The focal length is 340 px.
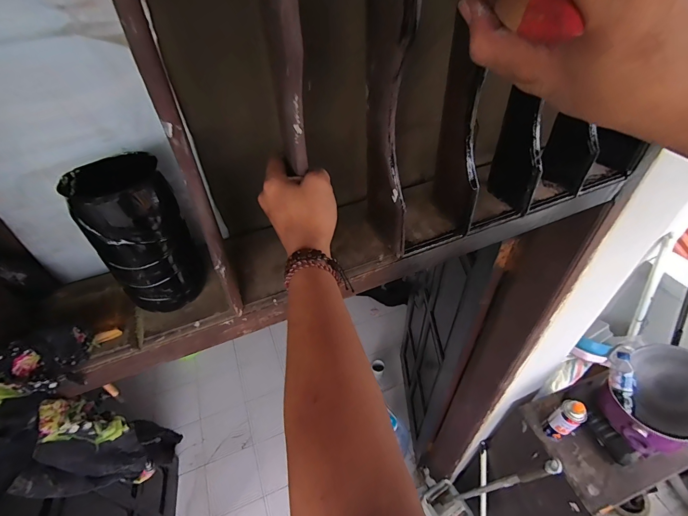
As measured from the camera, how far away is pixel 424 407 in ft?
6.130

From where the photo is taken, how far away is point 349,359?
25.0 centimetres

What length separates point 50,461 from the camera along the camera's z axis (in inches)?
13.89

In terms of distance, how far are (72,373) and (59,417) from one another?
5.3 cm

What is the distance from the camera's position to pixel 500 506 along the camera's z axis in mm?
1426

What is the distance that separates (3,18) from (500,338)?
1.256 m

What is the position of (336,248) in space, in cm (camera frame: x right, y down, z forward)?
(-1.1, -1.3, 45.8)

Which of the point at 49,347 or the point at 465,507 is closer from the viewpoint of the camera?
the point at 49,347

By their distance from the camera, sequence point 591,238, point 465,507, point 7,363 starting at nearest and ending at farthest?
1. point 7,363
2. point 591,238
3. point 465,507

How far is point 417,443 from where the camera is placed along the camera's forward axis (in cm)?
202.7

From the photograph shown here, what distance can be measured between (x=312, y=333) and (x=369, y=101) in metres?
0.256

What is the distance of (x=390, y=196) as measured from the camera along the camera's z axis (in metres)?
0.390

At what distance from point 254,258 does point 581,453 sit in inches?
50.78

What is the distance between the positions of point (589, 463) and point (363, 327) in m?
1.508

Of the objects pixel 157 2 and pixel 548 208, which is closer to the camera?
pixel 157 2

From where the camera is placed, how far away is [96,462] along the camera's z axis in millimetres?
401

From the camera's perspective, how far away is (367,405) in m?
0.231

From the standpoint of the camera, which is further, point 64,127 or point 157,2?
point 64,127

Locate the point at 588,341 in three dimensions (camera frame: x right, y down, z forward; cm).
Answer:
(148.1, 50.5, 207.9)

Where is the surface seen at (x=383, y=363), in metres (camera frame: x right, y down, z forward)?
(0.264, 0.710, 2.308)

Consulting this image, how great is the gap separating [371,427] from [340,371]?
0.132 ft

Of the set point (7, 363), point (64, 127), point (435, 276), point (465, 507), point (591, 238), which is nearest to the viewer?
point (7, 363)

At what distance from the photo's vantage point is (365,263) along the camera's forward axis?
43.2 centimetres
